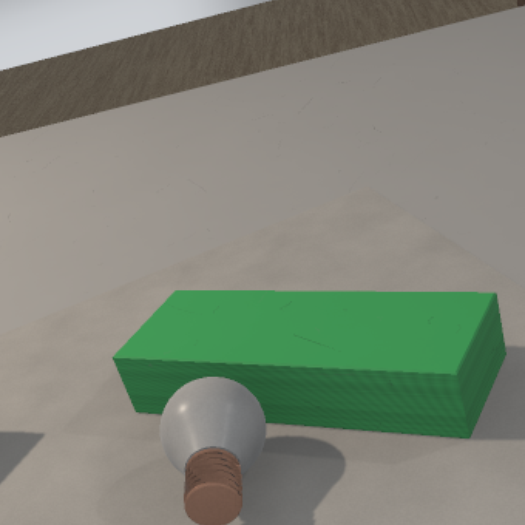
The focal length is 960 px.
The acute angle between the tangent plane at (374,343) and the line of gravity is 90 deg.
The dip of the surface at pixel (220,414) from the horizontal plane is 38 deg.
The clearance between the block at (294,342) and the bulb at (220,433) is 0.3 inches.
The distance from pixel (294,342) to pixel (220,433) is 1.9 inches.
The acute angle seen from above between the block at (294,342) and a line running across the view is 27 deg.
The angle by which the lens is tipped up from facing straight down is 64 deg.
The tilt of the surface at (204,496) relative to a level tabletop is 89 deg.
